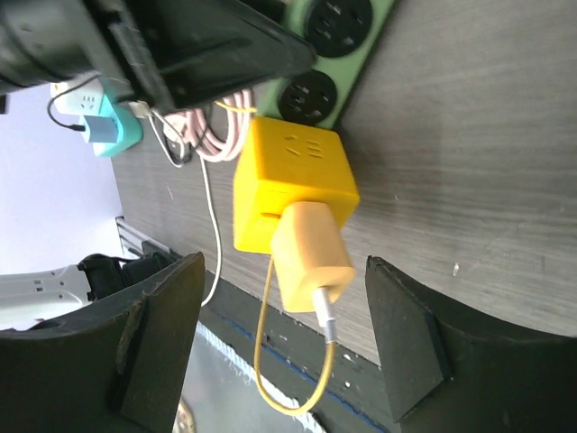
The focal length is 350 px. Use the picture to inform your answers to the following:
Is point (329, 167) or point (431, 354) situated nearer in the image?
point (431, 354)

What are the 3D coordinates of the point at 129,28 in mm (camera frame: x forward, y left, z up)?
(155, 71, 83)

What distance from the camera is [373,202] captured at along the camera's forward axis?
0.234 m

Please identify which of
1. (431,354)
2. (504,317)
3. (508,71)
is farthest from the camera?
(504,317)

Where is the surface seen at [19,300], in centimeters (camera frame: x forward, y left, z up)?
(41.8, 32.4, -10.1)

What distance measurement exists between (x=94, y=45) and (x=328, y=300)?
15.8 cm

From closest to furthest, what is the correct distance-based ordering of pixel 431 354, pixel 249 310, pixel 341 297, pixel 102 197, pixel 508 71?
pixel 431 354, pixel 508 71, pixel 341 297, pixel 249 310, pixel 102 197

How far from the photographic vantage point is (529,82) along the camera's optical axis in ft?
0.498

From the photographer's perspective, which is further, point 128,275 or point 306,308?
point 128,275

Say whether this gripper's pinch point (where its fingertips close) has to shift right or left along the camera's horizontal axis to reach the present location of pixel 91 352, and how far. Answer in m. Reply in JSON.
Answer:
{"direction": "left", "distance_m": 0.034}

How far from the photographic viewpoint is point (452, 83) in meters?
0.177

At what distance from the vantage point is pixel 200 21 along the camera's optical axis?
0.552 ft

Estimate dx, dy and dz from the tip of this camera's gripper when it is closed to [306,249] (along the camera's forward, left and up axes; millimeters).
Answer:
(10, -10, 3)

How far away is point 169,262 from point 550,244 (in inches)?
20.77

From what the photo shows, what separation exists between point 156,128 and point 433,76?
41.6 cm

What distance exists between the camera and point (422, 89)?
190 millimetres

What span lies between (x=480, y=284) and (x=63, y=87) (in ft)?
1.964

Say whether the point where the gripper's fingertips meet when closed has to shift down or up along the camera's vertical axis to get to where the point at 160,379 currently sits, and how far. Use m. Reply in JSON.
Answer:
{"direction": "down", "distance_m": 0.028}

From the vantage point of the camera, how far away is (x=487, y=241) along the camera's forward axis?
7.18 inches

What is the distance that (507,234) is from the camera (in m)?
0.174

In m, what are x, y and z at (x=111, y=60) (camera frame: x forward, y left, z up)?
(0.163, 0.083, 0.073)

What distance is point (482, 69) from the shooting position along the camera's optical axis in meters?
0.165

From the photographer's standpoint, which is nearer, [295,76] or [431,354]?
[431,354]

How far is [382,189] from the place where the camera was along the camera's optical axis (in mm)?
226

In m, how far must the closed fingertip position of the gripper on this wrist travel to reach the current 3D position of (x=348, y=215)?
0.058

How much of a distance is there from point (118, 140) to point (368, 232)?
0.455 meters

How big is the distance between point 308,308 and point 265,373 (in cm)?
27.9
